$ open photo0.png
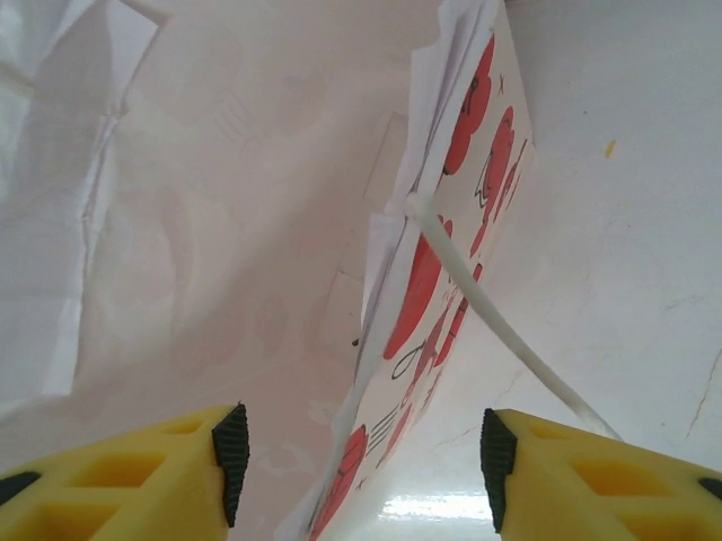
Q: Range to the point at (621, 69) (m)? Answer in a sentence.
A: It's about 0.281 m away.
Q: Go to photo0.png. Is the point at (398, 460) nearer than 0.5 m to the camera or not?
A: Yes.
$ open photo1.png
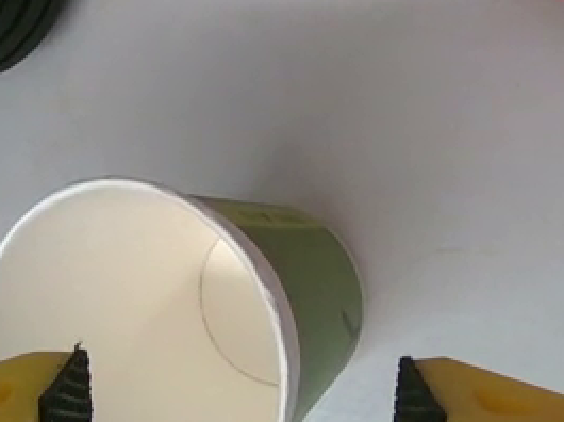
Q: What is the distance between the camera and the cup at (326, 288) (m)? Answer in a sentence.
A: The cup at (326, 288) sits about 0.246 m away.
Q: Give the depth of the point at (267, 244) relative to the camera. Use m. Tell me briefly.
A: 0.214 m or so.
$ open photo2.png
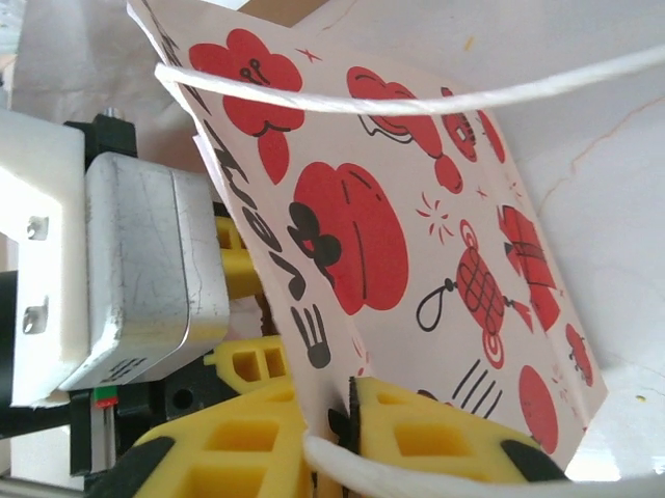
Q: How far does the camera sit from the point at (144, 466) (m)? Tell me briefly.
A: About 0.056 m.
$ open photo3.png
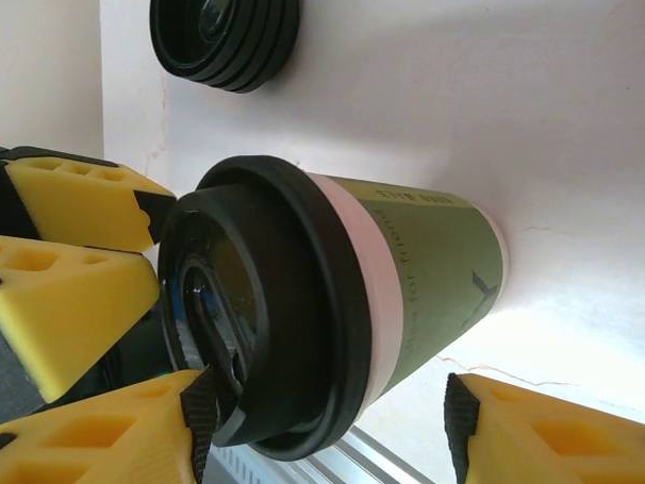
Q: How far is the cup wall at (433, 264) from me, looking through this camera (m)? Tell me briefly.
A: Depth: 0.122 m.
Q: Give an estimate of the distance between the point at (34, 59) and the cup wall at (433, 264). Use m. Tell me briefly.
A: Somewhere around 0.661 m.
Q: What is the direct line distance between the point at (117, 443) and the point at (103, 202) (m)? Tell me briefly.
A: approx 0.119 m
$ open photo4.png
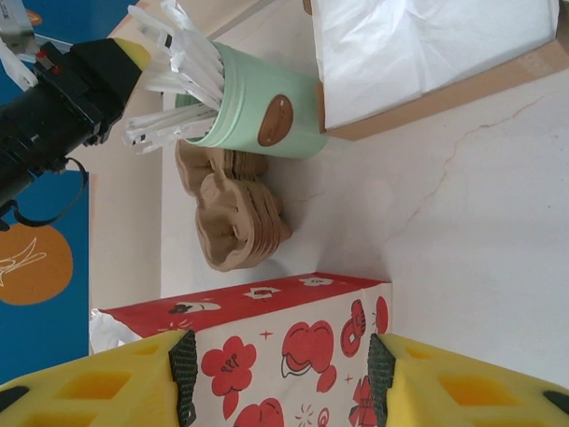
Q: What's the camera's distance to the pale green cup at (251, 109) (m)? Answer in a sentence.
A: I'd say 0.365 m.
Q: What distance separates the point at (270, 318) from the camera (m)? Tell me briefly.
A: Close to 0.265 m.
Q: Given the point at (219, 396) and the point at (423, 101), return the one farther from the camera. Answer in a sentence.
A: It would be the point at (423, 101).
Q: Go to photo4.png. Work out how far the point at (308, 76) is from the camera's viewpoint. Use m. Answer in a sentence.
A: I'd estimate 0.477 m.
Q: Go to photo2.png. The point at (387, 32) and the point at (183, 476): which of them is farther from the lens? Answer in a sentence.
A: The point at (387, 32) is farther.
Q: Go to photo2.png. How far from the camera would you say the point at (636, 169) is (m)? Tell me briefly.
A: About 0.266 m.
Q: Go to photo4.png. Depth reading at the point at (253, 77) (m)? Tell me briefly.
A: Depth: 0.361 m.
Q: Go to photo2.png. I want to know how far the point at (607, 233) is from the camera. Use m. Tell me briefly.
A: Around 0.272 m.
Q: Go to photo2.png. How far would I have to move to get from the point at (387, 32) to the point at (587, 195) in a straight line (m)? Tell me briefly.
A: Approximately 0.217 m.
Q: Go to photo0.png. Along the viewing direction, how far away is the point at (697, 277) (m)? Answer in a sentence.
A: That's 0.267 m.
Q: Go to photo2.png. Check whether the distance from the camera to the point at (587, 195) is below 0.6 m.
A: Yes.
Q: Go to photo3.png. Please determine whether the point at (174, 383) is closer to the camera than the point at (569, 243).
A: Yes.
